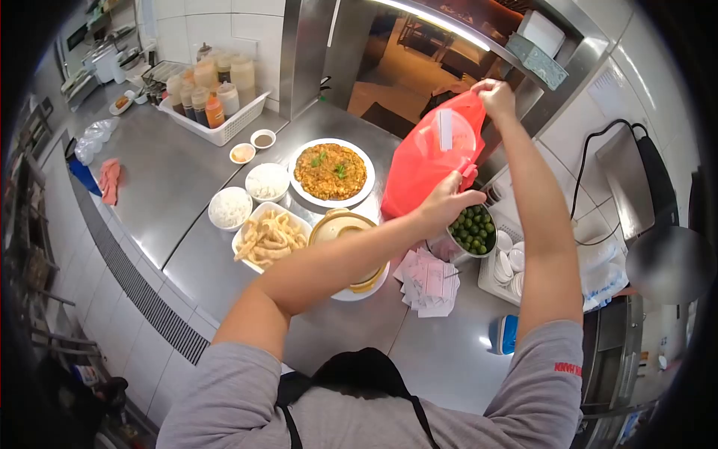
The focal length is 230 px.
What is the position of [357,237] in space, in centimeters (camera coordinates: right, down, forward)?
(0.4, 1.5, 26.3)

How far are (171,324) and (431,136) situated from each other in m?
1.58

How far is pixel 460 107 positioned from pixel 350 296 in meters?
0.47

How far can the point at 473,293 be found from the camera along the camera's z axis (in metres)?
0.56

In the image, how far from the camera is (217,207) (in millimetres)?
429

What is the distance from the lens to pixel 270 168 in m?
0.52

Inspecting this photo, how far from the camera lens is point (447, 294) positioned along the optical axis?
0.46 m

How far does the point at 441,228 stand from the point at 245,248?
1.203 feet

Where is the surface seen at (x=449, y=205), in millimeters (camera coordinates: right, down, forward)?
(114, -21, 258)

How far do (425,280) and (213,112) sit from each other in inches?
26.36

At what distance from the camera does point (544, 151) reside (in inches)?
14.57

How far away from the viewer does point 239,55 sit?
0.45 m

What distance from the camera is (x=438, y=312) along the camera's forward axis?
1.562 ft

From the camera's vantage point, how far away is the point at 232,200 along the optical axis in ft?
1.46

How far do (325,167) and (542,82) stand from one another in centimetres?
54.4

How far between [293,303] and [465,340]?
2.253 feet

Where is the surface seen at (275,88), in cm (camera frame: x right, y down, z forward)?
(-23.4, -40.3, 57.2)

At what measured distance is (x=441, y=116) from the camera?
0.36m
